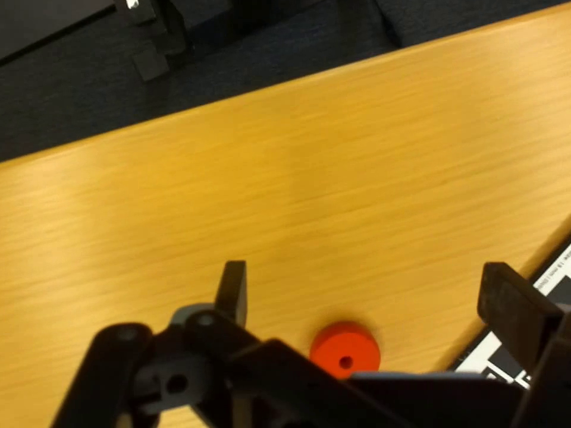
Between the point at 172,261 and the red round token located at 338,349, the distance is 9.5 cm.
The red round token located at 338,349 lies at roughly 22.3 cm from the camera.
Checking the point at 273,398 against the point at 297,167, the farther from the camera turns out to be the point at 297,167.
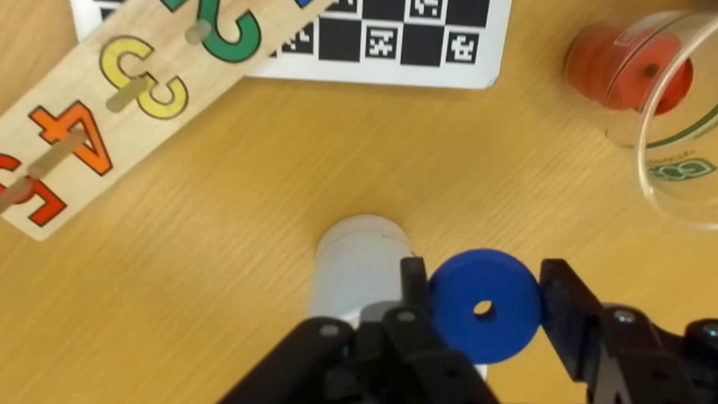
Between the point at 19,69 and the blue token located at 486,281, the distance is 23.9 cm.
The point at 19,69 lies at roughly 25.8 cm from the camera.
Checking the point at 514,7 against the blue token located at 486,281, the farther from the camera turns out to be the point at 514,7.
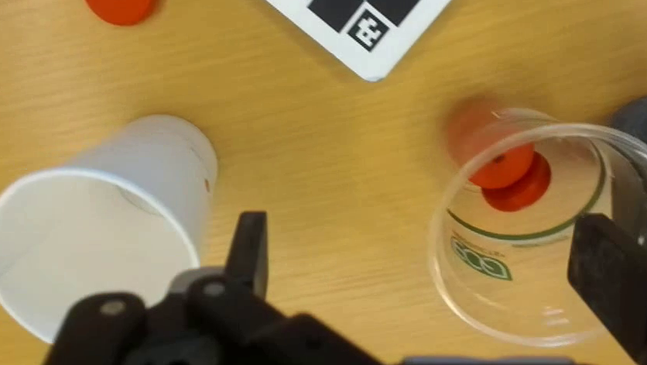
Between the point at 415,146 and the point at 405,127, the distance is 1.3 cm.
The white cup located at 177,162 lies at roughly 25.7 cm from the camera.
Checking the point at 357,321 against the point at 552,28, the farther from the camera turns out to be the point at 357,321.
